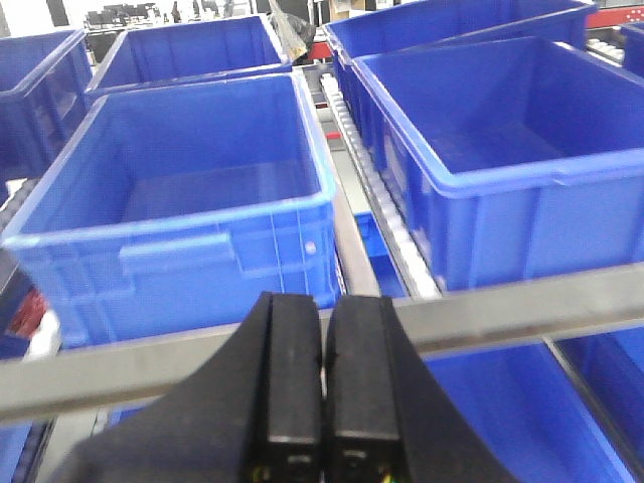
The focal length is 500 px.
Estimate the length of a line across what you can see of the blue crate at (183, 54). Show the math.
Real span ≈ 34.3 cm
Edge pixels: (98, 69), (278, 39)
Span in pixels = sqrt((278 - 98)^2 + (69 - 39)^2) = 182 px
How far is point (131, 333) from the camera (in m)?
0.548
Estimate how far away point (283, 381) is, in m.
0.090
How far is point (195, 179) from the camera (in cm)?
86.4
